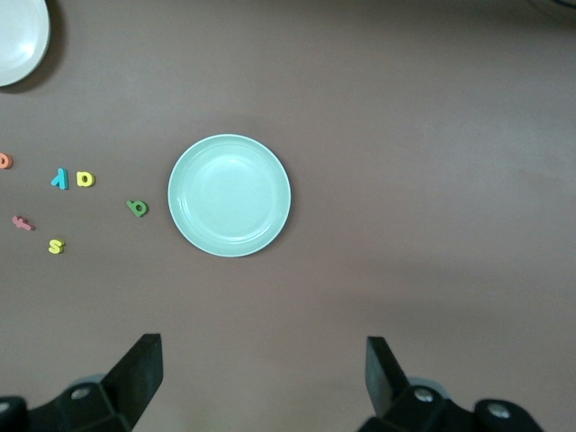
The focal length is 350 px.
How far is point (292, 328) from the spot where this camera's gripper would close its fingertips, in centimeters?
48.1

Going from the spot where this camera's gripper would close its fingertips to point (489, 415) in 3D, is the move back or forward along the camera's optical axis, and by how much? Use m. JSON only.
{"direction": "back", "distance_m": 0.070}

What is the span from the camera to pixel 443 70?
0.560 meters

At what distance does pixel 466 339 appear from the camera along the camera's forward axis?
62.7 cm

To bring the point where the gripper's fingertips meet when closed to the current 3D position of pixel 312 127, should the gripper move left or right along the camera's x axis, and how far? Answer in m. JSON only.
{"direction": "right", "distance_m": 0.048}

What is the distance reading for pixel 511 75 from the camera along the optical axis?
561 mm

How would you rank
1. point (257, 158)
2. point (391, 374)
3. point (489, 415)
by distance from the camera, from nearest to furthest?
point (489, 415) < point (391, 374) < point (257, 158)

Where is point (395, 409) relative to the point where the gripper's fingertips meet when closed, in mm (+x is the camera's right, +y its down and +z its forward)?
(41, -4, -63)

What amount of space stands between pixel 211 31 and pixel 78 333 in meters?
0.576

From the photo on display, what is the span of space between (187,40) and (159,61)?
0.186ft

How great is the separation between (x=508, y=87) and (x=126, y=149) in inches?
25.07

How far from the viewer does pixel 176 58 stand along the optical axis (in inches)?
21.89

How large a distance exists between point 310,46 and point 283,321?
1.533 feet

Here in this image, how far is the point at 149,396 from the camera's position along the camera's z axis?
0.135 m

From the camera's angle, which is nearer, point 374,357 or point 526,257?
point 374,357

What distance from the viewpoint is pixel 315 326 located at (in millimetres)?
624

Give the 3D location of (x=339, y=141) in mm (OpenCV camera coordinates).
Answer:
(82, -125, 576)

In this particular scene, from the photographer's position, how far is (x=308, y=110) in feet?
1.865

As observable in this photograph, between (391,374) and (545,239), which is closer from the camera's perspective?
(391,374)

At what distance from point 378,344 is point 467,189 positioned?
20.98 inches

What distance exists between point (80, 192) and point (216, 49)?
0.331m

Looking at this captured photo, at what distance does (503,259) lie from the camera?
0.605 meters

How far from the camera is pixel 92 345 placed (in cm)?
63.1

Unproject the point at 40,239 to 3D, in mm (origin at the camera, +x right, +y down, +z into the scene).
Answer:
(-436, 39, 600)

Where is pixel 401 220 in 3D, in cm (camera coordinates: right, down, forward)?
(19.1, 0.6, 59.6)

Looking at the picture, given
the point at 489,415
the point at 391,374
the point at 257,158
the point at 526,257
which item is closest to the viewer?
the point at 489,415
